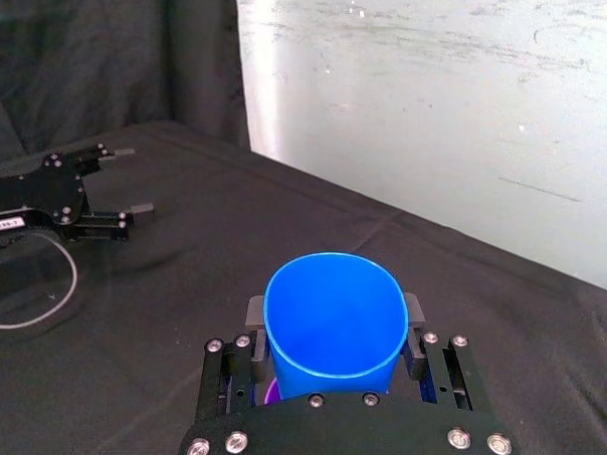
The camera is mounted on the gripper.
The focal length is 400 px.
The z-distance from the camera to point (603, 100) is 20 inches.
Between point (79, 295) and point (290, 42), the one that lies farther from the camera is point (290, 42).
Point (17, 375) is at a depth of 12 inches.
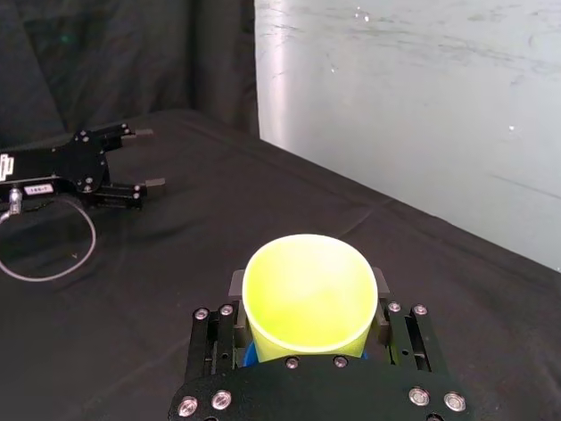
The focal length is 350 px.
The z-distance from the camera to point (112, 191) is 13 inches.
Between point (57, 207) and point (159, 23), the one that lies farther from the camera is point (159, 23).
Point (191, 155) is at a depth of 24 inches.
